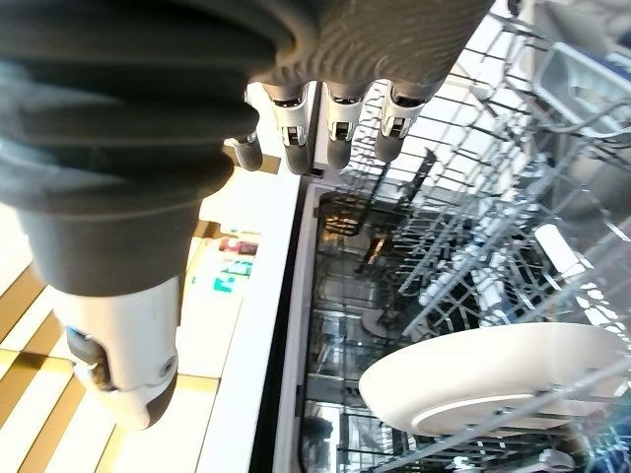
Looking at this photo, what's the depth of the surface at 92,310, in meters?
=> 0.066 meters.
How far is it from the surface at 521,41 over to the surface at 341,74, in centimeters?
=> Estimated: 40.8 centimeters.
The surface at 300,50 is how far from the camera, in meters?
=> Estimated at 0.067 meters.
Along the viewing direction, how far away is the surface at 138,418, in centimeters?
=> Looks like 9.6 centimeters.
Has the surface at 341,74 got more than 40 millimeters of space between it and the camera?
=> yes
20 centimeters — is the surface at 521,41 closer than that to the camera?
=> no
